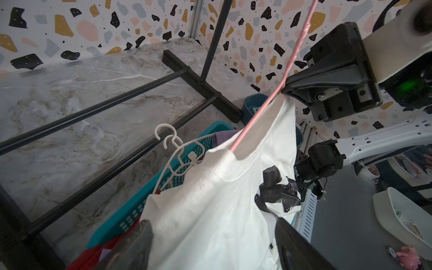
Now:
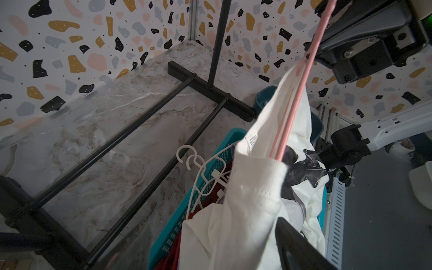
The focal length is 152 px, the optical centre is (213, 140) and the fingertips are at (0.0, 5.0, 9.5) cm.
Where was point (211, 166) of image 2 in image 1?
[189, 150]
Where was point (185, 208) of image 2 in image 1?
[153, 185]
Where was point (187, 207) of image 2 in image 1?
[156, 185]
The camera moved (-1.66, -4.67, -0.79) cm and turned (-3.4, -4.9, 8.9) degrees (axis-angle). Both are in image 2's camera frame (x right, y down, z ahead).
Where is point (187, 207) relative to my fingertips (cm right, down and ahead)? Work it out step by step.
Same point in image 1: (156, 185)
Lens distortion: small, but non-square pixels can throw off triangulation
Depth ≈ 26.3 cm
Right of the camera ≈ -4.4 cm
Down from the camera ≈ 10.9 cm
Offset = (right, down, depth) − fingertips = (-4.4, 10.9, 26.3) − (0.0, 5.0, 9.5) = (-4.4, 5.9, 16.8) cm
Between the fingers? no
